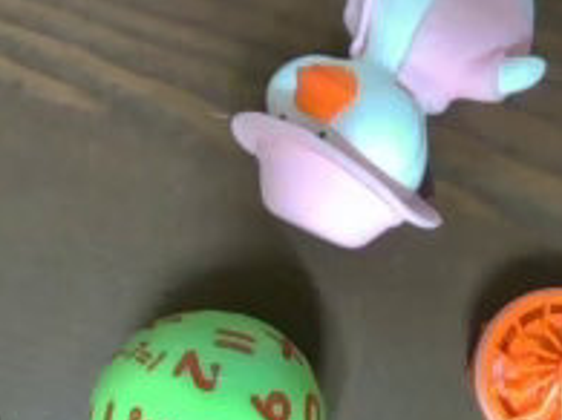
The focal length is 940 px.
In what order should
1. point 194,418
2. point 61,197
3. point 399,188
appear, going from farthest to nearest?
point 61,197
point 399,188
point 194,418

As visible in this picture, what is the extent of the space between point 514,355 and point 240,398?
0.292 feet

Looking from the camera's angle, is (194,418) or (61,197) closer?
(194,418)

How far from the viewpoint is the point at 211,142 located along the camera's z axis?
311 millimetres

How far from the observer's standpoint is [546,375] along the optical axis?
270 mm

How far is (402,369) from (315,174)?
7.5 cm

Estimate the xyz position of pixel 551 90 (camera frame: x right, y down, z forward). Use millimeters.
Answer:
(92, -40, 314)

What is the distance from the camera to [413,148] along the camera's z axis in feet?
0.88

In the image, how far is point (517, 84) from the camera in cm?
26.8

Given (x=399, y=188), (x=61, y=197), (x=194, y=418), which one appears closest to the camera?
(x=194, y=418)

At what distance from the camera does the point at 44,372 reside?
0.30 metres

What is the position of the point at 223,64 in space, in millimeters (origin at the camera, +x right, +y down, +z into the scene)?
(-18, -47, 316)

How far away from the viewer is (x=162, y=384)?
0.24 m

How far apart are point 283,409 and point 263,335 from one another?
0.02m

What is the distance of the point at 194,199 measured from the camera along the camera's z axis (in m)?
0.31

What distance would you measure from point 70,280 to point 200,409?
90 millimetres

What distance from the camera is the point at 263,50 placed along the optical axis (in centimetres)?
31.7

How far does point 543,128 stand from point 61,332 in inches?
6.72

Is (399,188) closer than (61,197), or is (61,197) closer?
(399,188)

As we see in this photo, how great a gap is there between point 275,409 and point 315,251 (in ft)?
0.26

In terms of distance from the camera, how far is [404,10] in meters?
0.27

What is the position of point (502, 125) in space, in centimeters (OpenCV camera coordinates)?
(7.5, -2.8, 31.2)
